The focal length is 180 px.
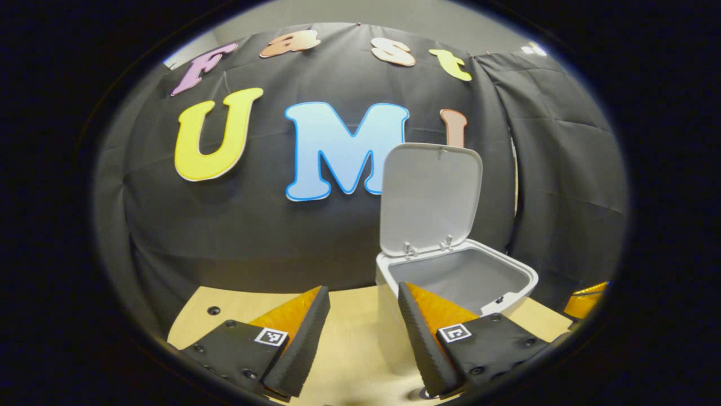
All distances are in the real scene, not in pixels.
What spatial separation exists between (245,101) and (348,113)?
0.314 m

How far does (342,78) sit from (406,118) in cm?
24.9

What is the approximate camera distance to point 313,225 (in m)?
0.496

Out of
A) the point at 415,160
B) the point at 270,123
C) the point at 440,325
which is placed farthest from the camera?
the point at 270,123

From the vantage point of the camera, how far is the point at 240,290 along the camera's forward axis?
0.468 meters

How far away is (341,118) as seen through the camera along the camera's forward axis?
1.454 ft

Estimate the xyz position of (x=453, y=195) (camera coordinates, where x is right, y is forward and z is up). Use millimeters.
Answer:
(150, 268, 18)

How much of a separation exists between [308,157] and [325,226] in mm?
224

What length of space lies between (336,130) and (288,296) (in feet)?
2.042

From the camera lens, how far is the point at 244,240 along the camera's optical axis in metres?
0.441

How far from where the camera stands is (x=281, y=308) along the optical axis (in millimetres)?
88

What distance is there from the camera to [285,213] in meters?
0.467

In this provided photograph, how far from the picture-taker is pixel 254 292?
0.502 m

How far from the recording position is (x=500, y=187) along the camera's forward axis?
0.486 metres

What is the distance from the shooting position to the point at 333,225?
0.512 metres

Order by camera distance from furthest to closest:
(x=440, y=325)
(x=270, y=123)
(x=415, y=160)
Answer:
(x=270, y=123), (x=415, y=160), (x=440, y=325)

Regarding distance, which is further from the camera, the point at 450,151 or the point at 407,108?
the point at 407,108

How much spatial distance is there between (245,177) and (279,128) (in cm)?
17.6

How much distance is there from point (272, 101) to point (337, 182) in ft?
1.120

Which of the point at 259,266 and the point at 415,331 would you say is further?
the point at 259,266

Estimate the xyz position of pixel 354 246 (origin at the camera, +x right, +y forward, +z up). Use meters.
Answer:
(-0.023, 0.539, -0.141)

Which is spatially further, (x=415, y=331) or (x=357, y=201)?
(x=357, y=201)

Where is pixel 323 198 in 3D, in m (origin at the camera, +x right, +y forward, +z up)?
(-0.103, 0.475, 0.023)
